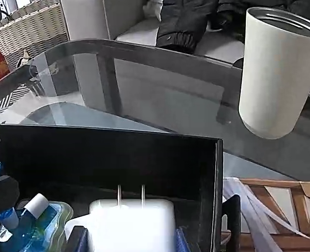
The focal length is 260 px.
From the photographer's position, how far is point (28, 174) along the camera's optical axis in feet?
0.68

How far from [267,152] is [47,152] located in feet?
0.70

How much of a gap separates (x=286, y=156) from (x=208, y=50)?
44.0 cm

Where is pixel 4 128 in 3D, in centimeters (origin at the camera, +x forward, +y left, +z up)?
(18.1, 11.9, 0.2)

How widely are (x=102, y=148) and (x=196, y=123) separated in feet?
0.49

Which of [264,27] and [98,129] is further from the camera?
[264,27]

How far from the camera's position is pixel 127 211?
10.7 centimetres

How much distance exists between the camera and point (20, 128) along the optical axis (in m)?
0.18

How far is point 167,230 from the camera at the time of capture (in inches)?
4.03

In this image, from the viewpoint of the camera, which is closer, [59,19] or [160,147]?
[160,147]

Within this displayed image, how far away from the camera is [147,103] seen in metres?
0.34

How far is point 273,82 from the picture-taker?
0.726ft

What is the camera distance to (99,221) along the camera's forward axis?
10.4 cm

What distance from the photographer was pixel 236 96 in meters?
0.34

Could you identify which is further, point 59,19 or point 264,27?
point 59,19

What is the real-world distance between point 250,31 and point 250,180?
13.8 cm

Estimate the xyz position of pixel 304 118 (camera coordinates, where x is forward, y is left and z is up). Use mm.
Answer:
(303, -200, 17)

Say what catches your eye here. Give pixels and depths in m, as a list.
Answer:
- cream tumbler (275, 73): 0.214 m
- blurred white charger (133, 249): 0.095 m
- black open box (103, 149): 0.179 m
